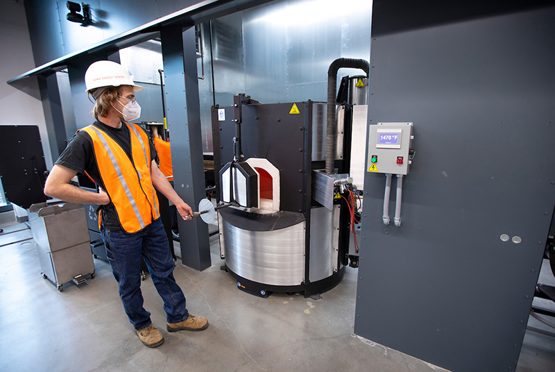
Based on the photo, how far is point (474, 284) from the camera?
127 centimetres

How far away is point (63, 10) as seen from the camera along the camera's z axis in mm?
2854

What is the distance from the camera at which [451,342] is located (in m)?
1.37

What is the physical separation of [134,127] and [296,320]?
167 centimetres

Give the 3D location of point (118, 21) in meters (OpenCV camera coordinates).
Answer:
(-1.45, -1.50, 2.29)

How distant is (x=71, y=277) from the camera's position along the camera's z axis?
88.4 inches

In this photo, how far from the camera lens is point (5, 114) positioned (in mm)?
3691

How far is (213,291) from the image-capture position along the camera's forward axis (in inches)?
84.3

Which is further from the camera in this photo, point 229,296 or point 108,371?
point 229,296

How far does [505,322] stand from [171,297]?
188 cm

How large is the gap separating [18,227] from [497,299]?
218 inches

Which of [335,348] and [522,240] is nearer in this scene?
[522,240]

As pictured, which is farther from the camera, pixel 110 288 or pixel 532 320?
pixel 110 288

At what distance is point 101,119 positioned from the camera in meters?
1.37

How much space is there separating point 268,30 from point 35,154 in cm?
354

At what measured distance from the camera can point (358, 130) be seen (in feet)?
8.79

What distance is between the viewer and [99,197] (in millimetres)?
1292

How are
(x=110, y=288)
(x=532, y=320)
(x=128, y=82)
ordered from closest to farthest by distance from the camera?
(x=128, y=82) → (x=532, y=320) → (x=110, y=288)

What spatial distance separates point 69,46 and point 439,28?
12.2ft

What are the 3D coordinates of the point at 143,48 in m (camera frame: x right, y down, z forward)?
(-2.02, -2.06, 3.77)

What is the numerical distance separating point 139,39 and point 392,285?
291 cm

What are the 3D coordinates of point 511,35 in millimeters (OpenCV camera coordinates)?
(977, -627, 1047)

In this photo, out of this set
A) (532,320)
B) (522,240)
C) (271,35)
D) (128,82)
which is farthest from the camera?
(271,35)
